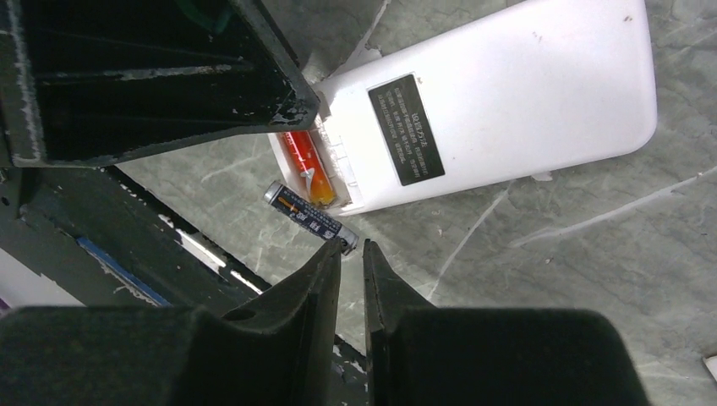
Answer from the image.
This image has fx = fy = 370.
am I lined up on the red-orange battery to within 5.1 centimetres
Yes.
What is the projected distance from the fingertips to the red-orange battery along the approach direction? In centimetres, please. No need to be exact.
3 centimetres more.
